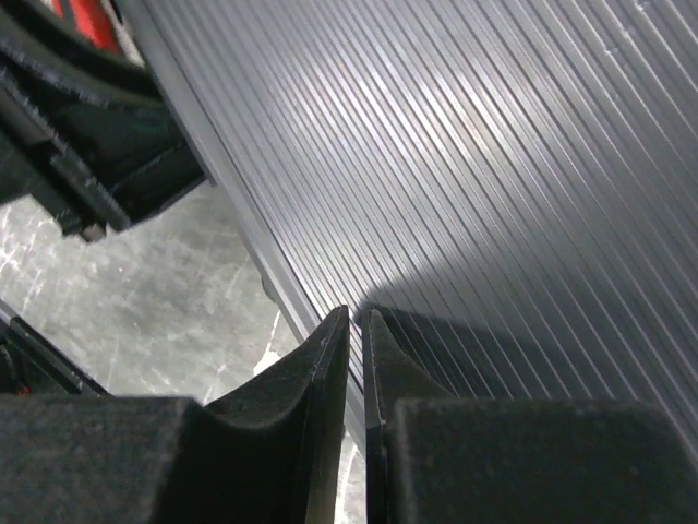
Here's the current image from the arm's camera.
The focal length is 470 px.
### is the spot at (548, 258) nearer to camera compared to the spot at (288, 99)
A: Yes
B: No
A

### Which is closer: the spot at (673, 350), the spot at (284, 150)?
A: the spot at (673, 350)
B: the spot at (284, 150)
A

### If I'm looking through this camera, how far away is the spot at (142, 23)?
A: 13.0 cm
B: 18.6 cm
B

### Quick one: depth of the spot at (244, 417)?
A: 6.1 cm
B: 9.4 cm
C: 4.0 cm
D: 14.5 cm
C

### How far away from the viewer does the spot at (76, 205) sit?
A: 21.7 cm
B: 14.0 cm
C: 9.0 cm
A

